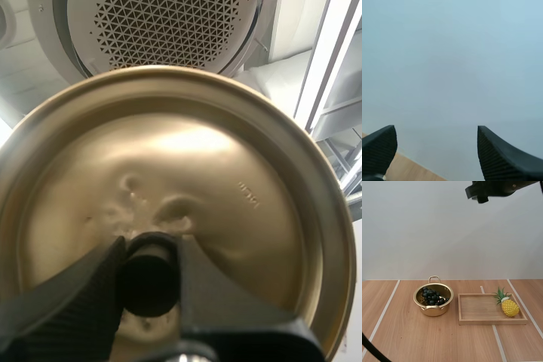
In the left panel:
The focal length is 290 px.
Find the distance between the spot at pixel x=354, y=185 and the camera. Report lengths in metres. Approx. 4.503 m
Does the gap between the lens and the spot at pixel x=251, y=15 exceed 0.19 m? Yes
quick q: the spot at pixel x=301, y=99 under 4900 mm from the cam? Yes
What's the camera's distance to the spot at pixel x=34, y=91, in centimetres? Approx. 230.0 cm
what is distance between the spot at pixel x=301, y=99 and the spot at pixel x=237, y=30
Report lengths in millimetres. Approx. 1856 mm
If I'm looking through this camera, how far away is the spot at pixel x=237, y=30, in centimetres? Approx. 42.1 cm
